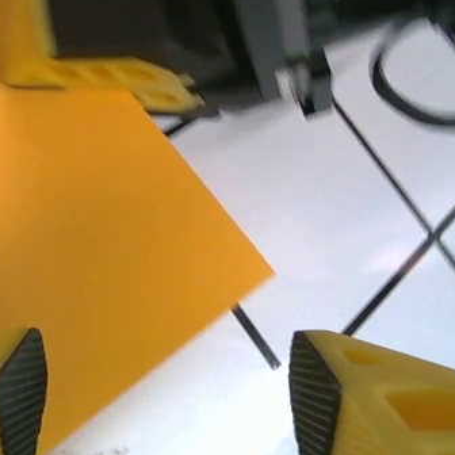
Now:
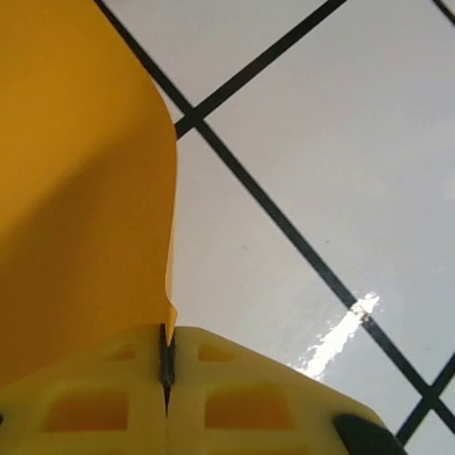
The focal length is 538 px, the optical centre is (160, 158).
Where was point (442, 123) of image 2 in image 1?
[322, 184]
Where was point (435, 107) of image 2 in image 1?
[318, 171]
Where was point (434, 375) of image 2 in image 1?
hidden
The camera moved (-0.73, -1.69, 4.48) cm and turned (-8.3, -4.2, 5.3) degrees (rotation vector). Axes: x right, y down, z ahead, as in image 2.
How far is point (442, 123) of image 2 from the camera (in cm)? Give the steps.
In image 1: (322, 184)
Lens distortion: small
Without the rotation = (322, 184) rotated by (8.3, 4.2, -5.3) degrees = (365, 88)
Parallax in x = 365 - 442 = -77 px
Pixels from centre = 365 - 160 = 205 px
Depth = (focal length × move right - pixels from centre × move ahead) / parallax = (538 × (-0.73) - 205 × 4.48) / (-77) = (-392.74 - 918.4) / (-77) = -1311.14 / (-77) = 17.0 cm
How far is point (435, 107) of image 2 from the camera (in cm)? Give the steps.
In image 1: (318, 171)
Lens distortion: small
Without the rotation = (318, 171) rotated by (8.3, 4.2, -5.3) degrees = (360, 75)
Parallax in x = 360 - 435 = -75 px
Pixels from centre = 360 - 160 = 200 px
Depth = (focal length × move right - pixels from centre × move ahead) / parallax = (538 × (-0.73) - 200 × 4.48) / (-75) = (-392.74 - 896) / (-75) = -1288.74 / (-75) = 17.2 cm
